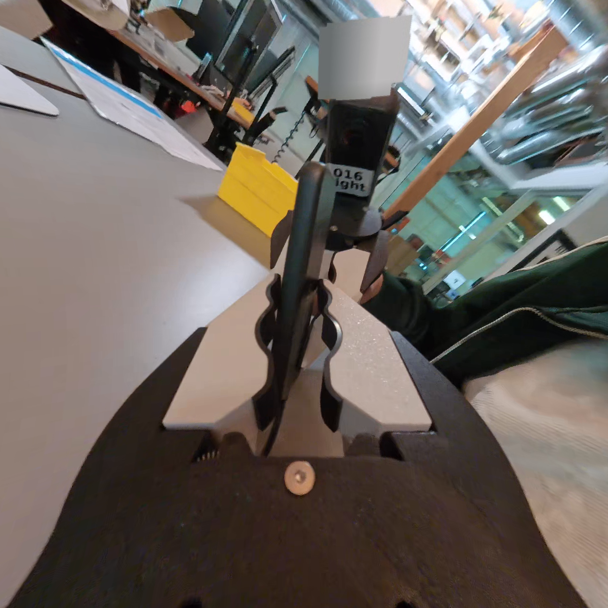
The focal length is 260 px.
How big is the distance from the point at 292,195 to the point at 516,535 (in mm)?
502

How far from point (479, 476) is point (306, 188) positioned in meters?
0.108

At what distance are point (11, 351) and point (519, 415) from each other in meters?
0.336

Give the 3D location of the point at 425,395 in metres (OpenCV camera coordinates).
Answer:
(0.034, 0.025, 0.071)

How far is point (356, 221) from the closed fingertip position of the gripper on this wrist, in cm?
9.4

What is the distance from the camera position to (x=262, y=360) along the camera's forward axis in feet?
0.266

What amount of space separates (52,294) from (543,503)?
341mm

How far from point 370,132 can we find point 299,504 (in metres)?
0.201

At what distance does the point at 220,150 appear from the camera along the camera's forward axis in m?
3.726

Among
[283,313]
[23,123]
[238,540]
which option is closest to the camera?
[238,540]

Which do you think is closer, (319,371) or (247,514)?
(247,514)

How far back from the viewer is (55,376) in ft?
0.441

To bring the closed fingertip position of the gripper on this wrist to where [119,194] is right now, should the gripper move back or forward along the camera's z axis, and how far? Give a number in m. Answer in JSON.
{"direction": "forward", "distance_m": 0.142}

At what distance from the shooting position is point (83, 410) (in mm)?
132

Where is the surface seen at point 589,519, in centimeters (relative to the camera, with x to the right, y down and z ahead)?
(16.2, 12.3, 14.5)

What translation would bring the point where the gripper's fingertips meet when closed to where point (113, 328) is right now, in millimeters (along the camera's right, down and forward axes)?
(-130, 31, 21)

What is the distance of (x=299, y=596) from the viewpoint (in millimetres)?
37

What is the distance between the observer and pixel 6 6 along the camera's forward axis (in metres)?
1.554

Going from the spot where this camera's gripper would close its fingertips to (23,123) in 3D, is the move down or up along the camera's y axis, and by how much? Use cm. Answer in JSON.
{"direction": "up", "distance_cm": 17.8}

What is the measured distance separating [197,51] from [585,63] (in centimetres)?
589.5

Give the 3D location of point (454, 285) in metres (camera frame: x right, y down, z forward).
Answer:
(2.774, -0.347, 4.699)

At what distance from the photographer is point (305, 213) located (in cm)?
11.0

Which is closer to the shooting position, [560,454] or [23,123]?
[560,454]

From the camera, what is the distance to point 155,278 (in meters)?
0.234

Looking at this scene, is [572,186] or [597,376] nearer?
[597,376]

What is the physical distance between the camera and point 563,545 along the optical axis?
143 mm

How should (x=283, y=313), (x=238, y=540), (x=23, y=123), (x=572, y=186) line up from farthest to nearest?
(x=572, y=186), (x=23, y=123), (x=283, y=313), (x=238, y=540)
